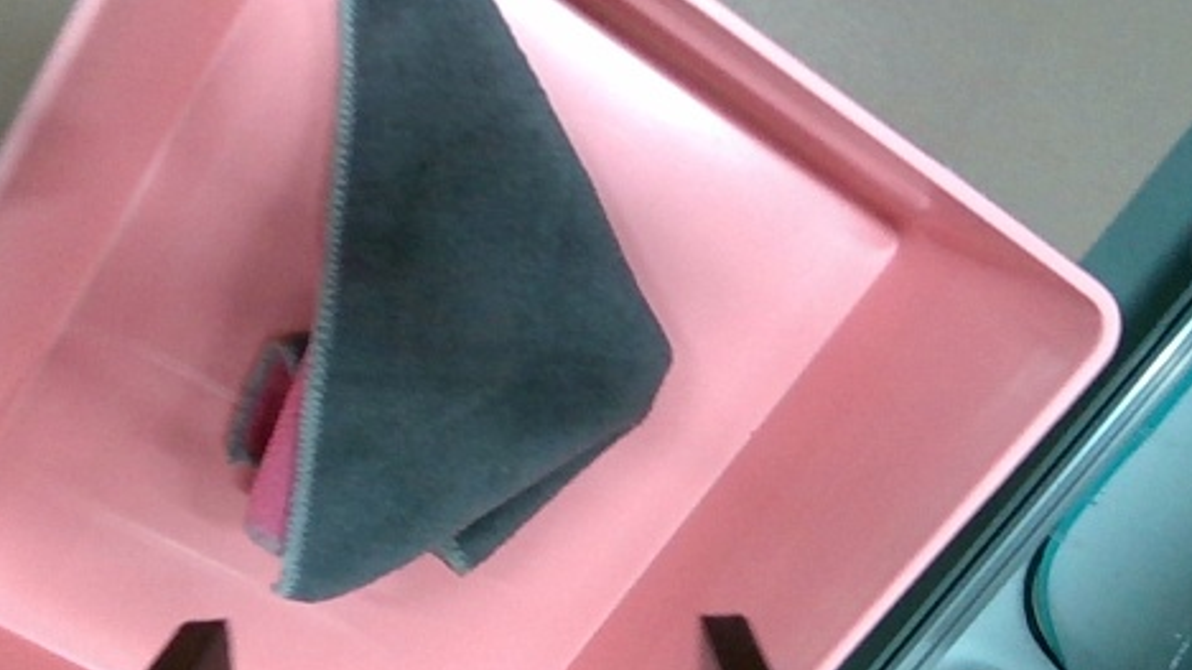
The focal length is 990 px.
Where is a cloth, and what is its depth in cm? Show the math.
Pixel: (467, 345)
Opposite edges: (327, 256), (647, 306)
Span in pixels = sqrt((647 - 327)^2 + (306 - 256)^2) = 324 px
Actual span ≈ 10.6 cm
Depth = focal length * actual span / span in pixels = 990 * 10.6 / 324 = 32.4 cm
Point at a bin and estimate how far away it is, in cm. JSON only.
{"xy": [118, 154], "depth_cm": 27.8}
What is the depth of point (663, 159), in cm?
31.6
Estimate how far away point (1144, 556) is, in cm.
119.0
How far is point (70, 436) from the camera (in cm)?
33.2
